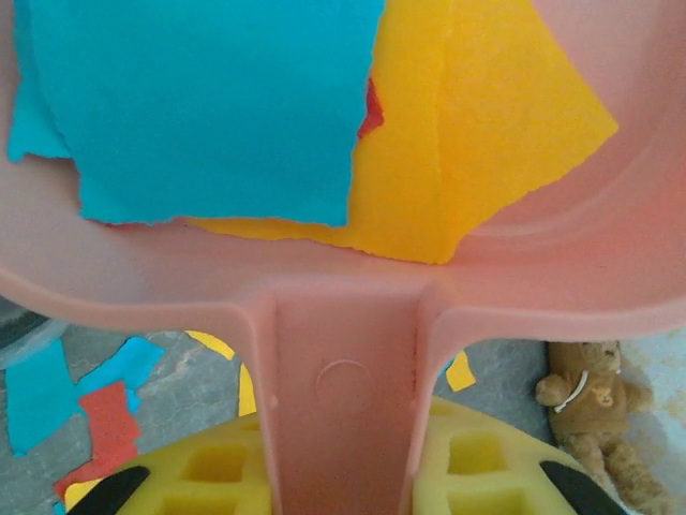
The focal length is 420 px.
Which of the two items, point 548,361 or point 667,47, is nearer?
point 667,47

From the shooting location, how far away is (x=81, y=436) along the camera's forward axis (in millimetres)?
307

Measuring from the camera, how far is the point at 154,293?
0.061 metres

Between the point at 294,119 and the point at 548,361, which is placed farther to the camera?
the point at 548,361

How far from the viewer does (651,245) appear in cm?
6.8

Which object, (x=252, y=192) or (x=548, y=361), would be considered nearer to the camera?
(x=252, y=192)

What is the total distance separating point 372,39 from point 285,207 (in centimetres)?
3.4

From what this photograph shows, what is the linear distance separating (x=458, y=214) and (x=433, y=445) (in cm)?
4.1

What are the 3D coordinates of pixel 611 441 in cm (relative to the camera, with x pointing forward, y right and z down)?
(65.8, 43.1, 28.8)

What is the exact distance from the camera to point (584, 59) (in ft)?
0.245

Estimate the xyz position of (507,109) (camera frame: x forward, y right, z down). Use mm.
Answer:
(76, 31, -27)

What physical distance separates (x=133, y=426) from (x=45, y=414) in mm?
61

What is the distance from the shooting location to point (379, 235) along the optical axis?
79 millimetres

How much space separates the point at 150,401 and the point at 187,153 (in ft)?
1.041

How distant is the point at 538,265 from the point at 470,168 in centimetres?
2.1

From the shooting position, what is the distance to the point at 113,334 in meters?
0.332

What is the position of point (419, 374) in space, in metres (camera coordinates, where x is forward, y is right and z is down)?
(0.062, 0.012, 0.017)

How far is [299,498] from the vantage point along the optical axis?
71 millimetres

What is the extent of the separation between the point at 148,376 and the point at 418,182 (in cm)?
33.2

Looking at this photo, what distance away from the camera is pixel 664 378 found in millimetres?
685

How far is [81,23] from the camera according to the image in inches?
2.87
